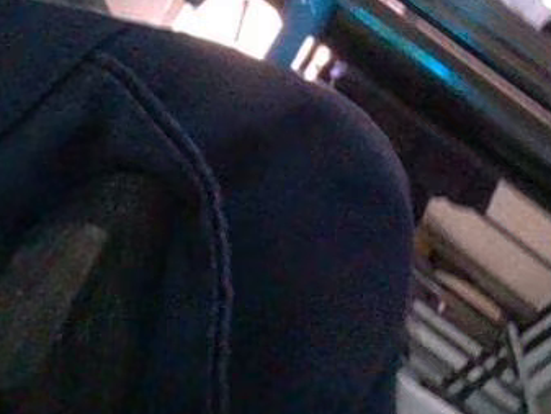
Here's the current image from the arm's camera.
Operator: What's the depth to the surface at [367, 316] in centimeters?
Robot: Its depth is about 10.2cm.
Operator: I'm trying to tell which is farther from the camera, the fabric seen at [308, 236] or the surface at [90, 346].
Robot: The fabric seen at [308, 236], I'd say.
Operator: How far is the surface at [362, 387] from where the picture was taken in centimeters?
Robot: It's about 10.0cm away.
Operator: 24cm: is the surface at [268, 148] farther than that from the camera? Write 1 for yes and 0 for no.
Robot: 0
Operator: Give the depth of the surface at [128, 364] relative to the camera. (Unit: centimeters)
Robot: Roughly 8.4cm from the viewpoint.
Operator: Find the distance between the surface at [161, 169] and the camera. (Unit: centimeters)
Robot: About 9.1cm from the camera.
